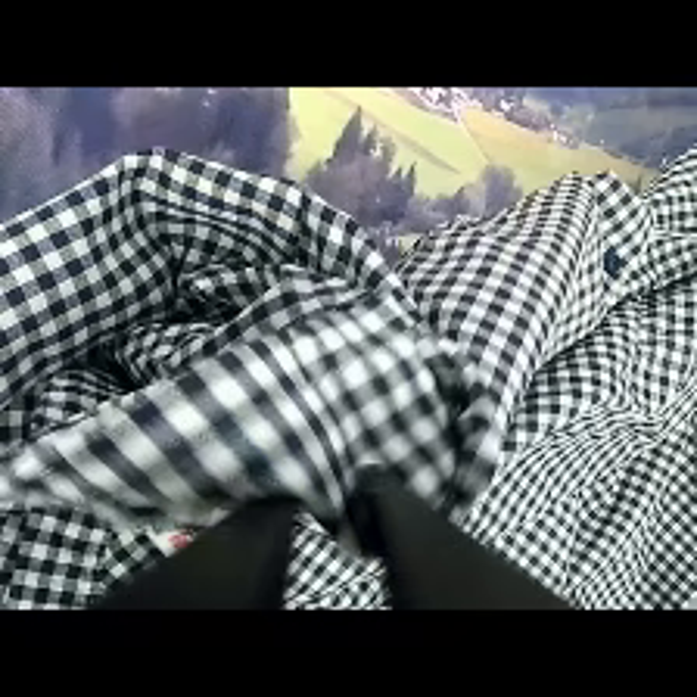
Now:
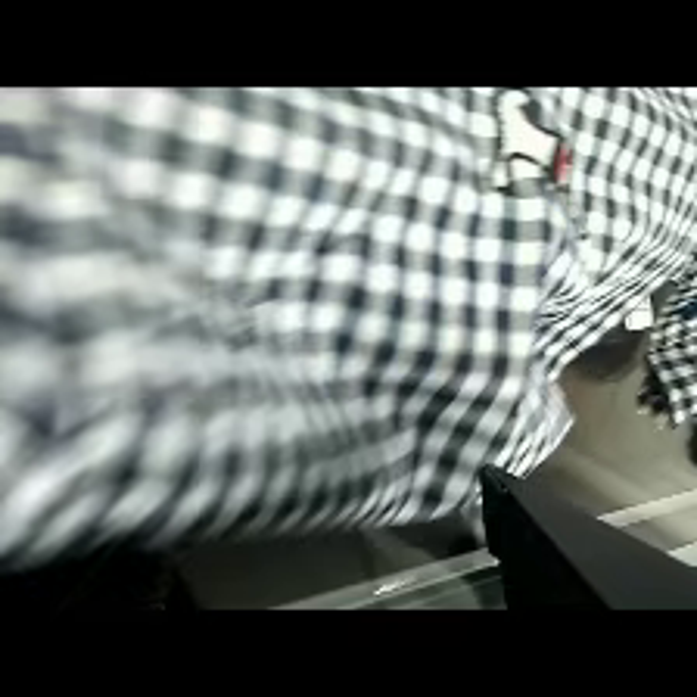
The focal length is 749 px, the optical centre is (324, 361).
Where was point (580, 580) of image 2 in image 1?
on the gripper
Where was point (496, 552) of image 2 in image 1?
on the gripper
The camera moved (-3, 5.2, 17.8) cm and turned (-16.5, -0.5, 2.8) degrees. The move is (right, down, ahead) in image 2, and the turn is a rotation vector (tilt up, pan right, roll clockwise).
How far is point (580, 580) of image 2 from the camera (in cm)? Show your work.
In image 1: it moves with the camera, so can't triangulate
Estimated depth ≈ 10.1 cm
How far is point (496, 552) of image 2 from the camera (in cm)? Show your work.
In image 1: it moves with the camera, so can't triangulate
Estimated depth ≈ 12.0 cm
